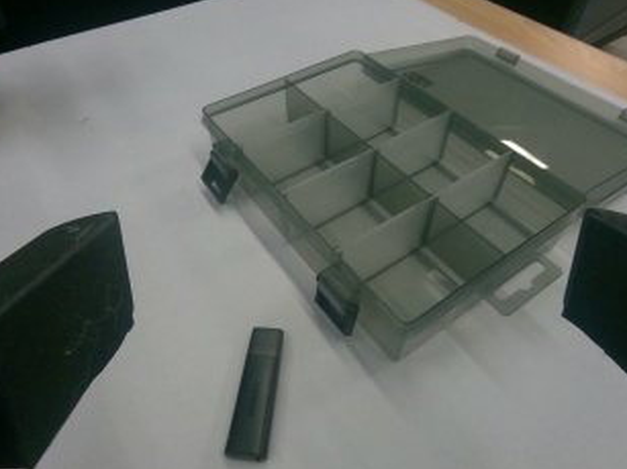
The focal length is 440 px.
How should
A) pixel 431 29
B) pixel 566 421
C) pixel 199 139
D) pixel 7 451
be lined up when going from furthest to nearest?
1. pixel 431 29
2. pixel 199 139
3. pixel 566 421
4. pixel 7 451

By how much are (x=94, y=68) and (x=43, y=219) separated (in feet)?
0.623

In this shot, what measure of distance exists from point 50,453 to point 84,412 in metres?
0.020

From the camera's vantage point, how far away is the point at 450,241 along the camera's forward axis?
0.772ft

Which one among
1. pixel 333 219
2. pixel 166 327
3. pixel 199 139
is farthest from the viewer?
pixel 199 139

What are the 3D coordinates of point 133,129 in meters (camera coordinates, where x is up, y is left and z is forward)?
(0.081, 0.139, 0.342)

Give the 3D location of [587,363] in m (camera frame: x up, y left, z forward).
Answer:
(-0.063, -0.133, 0.212)

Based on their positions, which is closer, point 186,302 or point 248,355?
point 248,355

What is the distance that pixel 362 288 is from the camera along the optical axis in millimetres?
197

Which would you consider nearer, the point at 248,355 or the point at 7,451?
the point at 7,451

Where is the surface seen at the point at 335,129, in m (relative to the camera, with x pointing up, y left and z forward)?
(0.066, -0.014, 0.279)

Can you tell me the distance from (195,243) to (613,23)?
74.37 inches

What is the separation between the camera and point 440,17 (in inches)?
18.00

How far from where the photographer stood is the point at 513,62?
0.379 metres

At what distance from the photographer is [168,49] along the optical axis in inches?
16.71

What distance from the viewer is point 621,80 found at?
1.302ft

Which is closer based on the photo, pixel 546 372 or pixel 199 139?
pixel 546 372

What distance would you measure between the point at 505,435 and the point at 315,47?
0.360 meters

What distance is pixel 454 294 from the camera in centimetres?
19.2

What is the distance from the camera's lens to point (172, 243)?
267mm

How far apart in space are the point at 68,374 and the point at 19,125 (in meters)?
0.358

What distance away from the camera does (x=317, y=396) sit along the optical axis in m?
0.206

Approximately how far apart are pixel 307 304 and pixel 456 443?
0.316 ft
